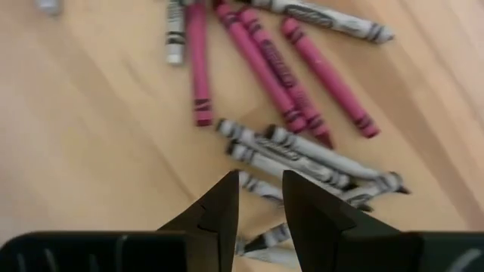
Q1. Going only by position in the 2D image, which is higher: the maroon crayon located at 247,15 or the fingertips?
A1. the maroon crayon located at 247,15

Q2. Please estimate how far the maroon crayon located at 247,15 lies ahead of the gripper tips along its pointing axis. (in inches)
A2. 2 inches

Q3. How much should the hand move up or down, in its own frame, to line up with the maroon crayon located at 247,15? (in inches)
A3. up by 3 inches

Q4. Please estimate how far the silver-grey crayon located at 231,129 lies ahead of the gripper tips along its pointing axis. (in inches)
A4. 1 inch

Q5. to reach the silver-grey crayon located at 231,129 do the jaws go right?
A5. no

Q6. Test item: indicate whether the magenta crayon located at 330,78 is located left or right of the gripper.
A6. right

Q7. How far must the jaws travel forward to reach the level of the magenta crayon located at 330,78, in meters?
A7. 0.04 meters

